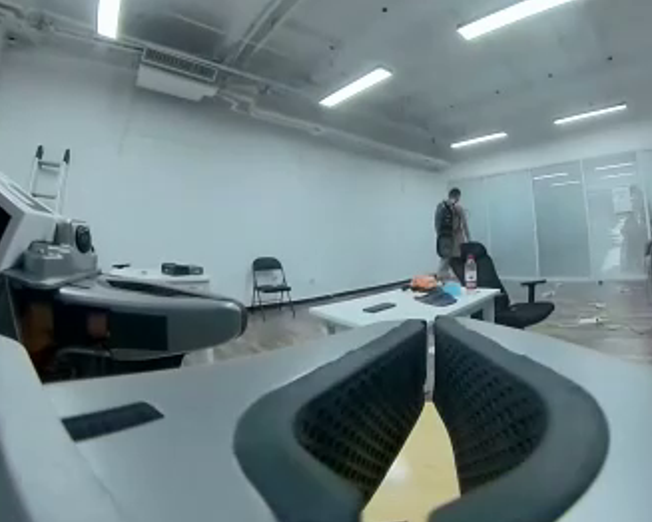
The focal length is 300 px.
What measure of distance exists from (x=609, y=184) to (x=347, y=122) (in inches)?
189.43

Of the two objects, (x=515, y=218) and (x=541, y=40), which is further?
(x=515, y=218)

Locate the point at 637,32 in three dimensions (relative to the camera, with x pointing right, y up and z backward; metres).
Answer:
(3.878, 2.787, -1.722)

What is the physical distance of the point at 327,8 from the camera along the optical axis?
2713 millimetres

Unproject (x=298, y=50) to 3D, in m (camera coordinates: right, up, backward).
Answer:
(-0.569, 2.830, -3.663)

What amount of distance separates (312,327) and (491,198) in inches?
166.81

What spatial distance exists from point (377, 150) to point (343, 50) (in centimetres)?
241.7

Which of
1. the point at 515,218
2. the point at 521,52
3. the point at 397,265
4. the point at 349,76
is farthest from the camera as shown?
the point at 397,265

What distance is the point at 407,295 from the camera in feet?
5.809

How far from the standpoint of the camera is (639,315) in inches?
87.57

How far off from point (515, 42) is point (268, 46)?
136.44 inches

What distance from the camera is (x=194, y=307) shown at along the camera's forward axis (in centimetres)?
17.9

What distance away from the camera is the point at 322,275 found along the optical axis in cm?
531.1

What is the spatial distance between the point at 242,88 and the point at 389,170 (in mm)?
3334

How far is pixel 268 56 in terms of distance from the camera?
3887 millimetres

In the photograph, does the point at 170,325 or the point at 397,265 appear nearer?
the point at 170,325

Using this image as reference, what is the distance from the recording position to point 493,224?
5413 millimetres

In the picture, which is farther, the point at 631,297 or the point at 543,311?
the point at 631,297

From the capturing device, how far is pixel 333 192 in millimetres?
5309

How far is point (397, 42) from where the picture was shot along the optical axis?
3213 mm

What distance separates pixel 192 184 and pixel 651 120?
24.027ft

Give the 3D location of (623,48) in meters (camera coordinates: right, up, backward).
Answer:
(4.047, 2.825, -2.118)

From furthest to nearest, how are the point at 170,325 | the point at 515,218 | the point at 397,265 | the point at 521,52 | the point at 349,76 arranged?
the point at 397,265 > the point at 515,218 > the point at 349,76 > the point at 521,52 > the point at 170,325
